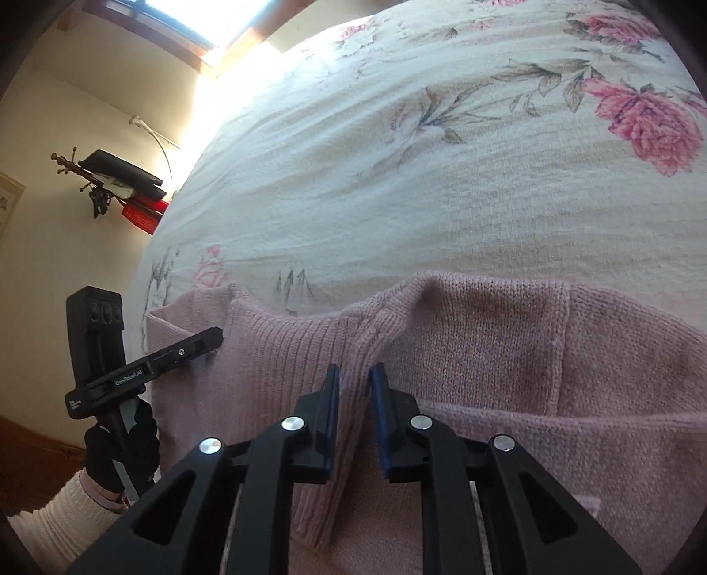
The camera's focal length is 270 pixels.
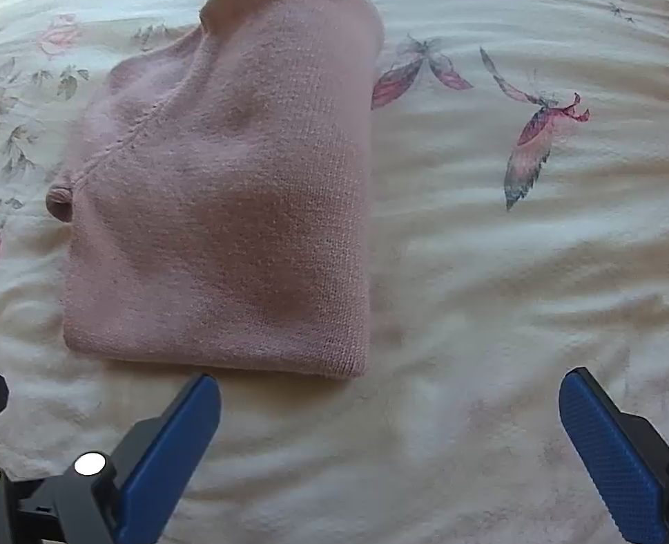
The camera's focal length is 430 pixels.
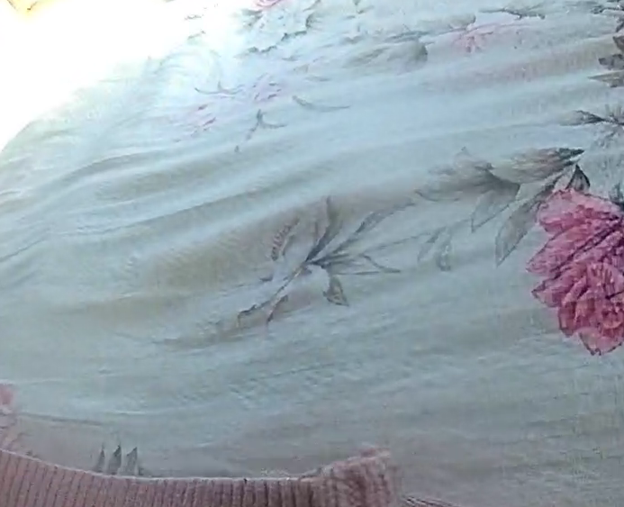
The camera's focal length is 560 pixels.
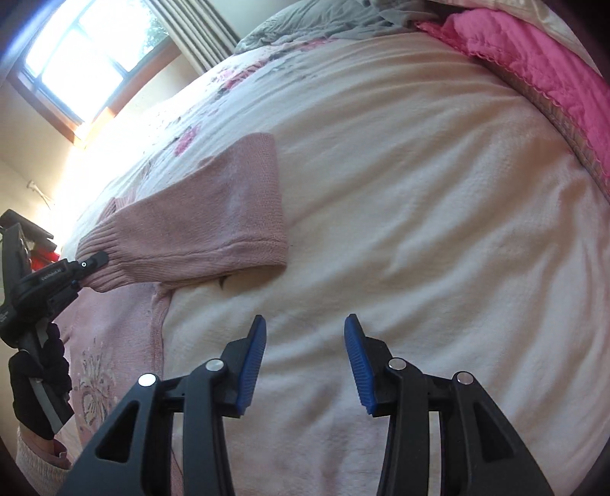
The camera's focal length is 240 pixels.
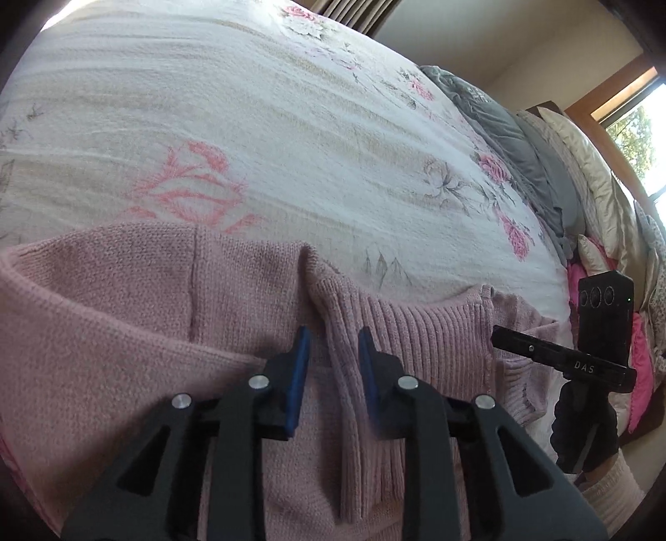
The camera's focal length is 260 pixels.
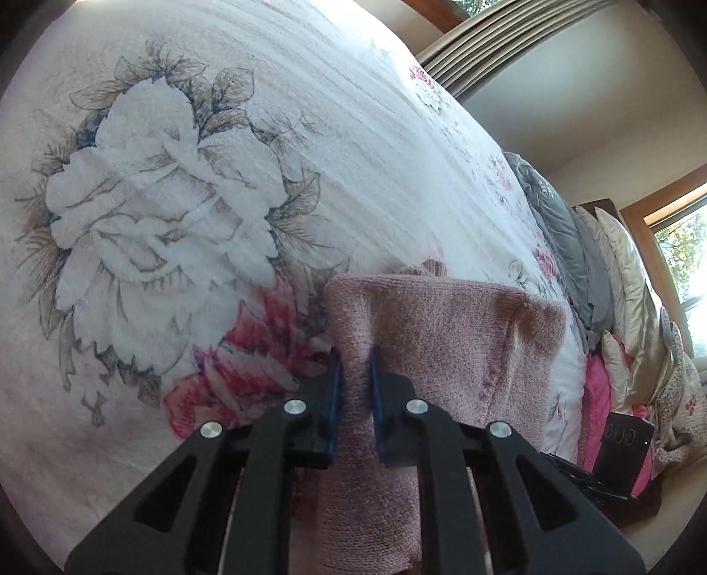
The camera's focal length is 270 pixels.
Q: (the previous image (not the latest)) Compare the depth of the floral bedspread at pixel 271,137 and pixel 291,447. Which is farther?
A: The floral bedspread at pixel 271,137.
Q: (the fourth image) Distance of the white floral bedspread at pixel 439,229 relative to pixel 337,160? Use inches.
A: 4.2 in.
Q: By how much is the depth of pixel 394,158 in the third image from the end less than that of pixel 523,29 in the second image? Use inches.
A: 4.9 in.
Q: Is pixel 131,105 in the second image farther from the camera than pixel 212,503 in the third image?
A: Yes.
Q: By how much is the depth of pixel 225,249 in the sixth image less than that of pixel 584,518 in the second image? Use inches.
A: 3.7 in.
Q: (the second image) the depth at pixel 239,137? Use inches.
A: 9.4 in.
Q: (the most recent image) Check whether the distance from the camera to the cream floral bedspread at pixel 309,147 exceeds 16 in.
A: No.
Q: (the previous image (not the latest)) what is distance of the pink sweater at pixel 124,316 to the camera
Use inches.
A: 2.7 in.
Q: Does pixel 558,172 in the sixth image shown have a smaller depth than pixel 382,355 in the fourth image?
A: No.
